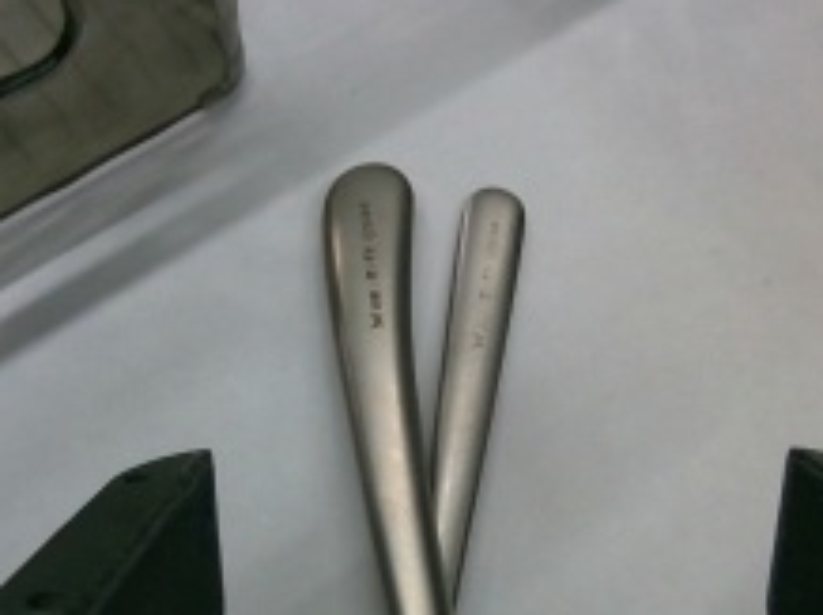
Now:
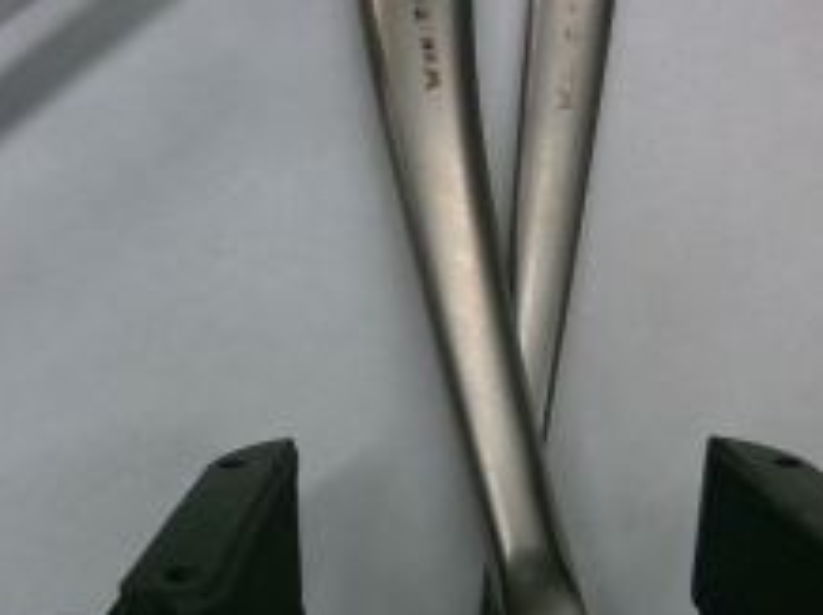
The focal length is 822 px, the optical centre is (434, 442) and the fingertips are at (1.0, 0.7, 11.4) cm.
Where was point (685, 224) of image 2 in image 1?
[572, 439]
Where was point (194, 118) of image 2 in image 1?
[190, 338]
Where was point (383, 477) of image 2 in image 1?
out of view
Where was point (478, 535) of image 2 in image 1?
out of view
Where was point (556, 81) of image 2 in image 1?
[472, 327]
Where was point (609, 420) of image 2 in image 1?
[511, 593]
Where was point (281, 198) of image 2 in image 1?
[253, 401]
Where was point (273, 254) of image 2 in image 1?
[242, 444]
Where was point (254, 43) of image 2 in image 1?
[243, 285]
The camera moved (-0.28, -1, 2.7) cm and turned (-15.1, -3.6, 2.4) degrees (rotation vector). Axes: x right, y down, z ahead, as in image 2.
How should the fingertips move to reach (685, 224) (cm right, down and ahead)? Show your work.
Same point in image 1: (572, 439)
Lens distortion: small
Corrected for the turn = (572, 439) rotated by (15.1, 3.6, -2.4) degrees = (627, 208)
Disparity in x = 627 - 685 = -58 px
Pixels from centre = 627 - 434 = 193 px
Depth = (focal length * move right - pixels from centre * move ahead) / disparity = (822 * (-0.28) - 193 * 2.7) / (-58) = (-230.16 - 521.1) / (-58) = -751.26 / (-58) = 13.0 cm
Right of the camera = (x - centre x) * depth / focal length = (685 - 434) * 13.0 / 822 = 4.0 cm
Down from the camera = (y - centre y) * depth / focal length = (224 - 442) * 13.0 / 822 = -3.4 cm
From the fingertips = (right, down, depth) - fingertips = (4.0, -3.4, 13.0) - (1.0, 0.7, 11.4) = (3.0, -4.1, 1.6) cm
Between the fingers? no
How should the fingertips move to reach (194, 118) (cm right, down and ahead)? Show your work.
Same point in image 1: (190, 338)
Lens distortion: small
Corrected for the turn = (190, 338) rotated by (15.1, 3.6, -2.4) degrees = (222, 119)
Disparity in x = 222 - 194 = 28 px
Pixels from centre = 222 - 434 = -212 px
Depth = (focal length * move right - pixels from centre * move ahead) / disparity = (822 * (-0.28) - (-212) * 2.7) / 28 = (-230.16 - (-572.4)) / 28 = 342.24 / 28 = 12.2 cm
Right of the camera = (x - centre x) * depth / focal length = (194 - 434) * 12.2 / 822 = -3.6 cm
Down from the camera = (y - centre y) * depth / focal length = (118 - 442) * 12.2 / 822 = -4.8 cm
From the fingertips = (right, down, depth) - fingertips = (-3.6, -4.8, 12.2) - (1.0, 0.7, 11.4) = (-4.6, -5.5, 0.8) cm
Between the fingers? no
